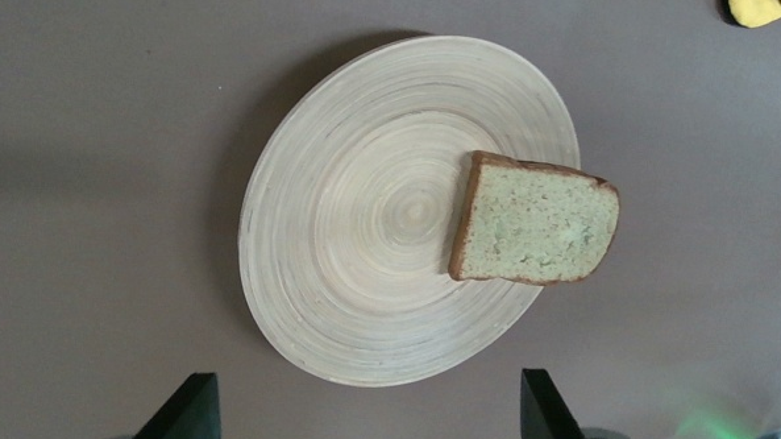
Pointing the fingers straight at the plate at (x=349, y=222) calls for a shift of 3.3cm to the left and 1.4cm up.
Relative to where the gripper currently aims, the bread at (x=539, y=222) lies 12.8cm to the right and 0.7cm up.
The distance between the lens and the bread at (x=539, y=222) is 44.6cm.
In the pointing direction, the distance still to close between the jaws and the plate is 24.3cm.
